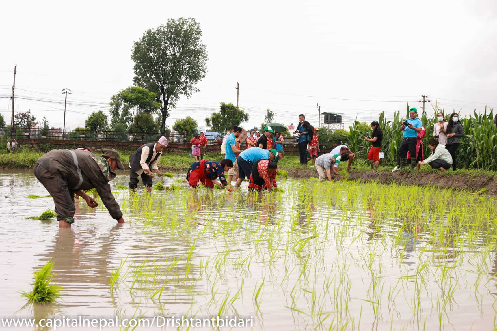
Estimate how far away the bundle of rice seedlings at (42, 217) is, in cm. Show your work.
Edges: (28, 219), (51, 209)
Real size ≈ 30.3 cm
Apparent size = sqrt((51 - 28)^2 + (219 - 209)^2) = 25 px
Focal length ≈ 430 px
Distance = focal length * real size / apparent size = 430 * 30.3 / 25 = 521.2 cm
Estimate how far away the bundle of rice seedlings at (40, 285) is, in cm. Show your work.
Edges: (21, 293), (53, 267)
Real size ≈ 22.6 cm
Apparent size = sqrt((53 - 21)^2 + (293 - 267)^2) = 41 px
Distance = focal length * real size / apparent size = 430 * 22.6 / 41 = 237.0 cm
